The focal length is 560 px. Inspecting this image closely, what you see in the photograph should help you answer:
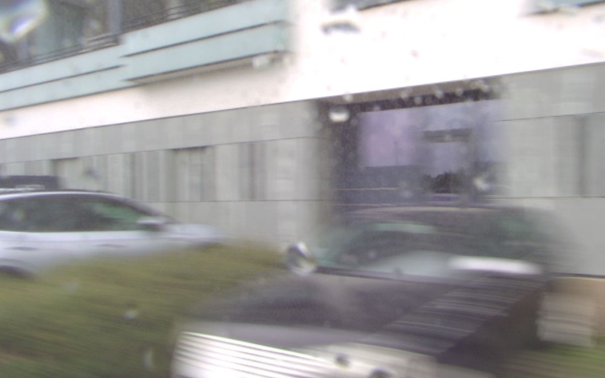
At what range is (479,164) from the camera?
1049 centimetres

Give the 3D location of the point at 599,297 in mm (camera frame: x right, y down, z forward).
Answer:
(3921, 1377, 7049)

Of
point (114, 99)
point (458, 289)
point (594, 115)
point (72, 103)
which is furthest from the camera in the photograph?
point (72, 103)

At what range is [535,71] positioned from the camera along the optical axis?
8.88 metres

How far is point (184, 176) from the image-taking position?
14.2m

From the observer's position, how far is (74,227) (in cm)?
694

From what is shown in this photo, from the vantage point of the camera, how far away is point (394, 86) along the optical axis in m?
10.4

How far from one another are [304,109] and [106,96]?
672cm

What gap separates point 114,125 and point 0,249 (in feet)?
32.8

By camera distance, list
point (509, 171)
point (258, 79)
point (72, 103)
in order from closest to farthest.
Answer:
point (509, 171), point (258, 79), point (72, 103)

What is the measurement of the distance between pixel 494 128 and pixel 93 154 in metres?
11.0

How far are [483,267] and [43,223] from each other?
18.4ft

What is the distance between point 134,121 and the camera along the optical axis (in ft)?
49.4

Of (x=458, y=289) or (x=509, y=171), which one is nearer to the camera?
(x=458, y=289)

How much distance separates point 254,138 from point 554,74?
21.0 feet

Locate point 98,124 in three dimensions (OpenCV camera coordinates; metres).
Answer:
(-5.53, -1.67, 15.97)

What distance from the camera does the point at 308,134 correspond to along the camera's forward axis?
38.3ft

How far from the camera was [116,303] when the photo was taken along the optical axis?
4297mm

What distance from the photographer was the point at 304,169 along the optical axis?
38.4ft

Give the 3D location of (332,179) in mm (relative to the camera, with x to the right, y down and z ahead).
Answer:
(680, -204, 12213)

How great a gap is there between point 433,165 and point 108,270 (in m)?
7.41

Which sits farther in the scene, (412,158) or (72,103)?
(72,103)

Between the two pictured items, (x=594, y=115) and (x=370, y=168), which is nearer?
(x=594, y=115)
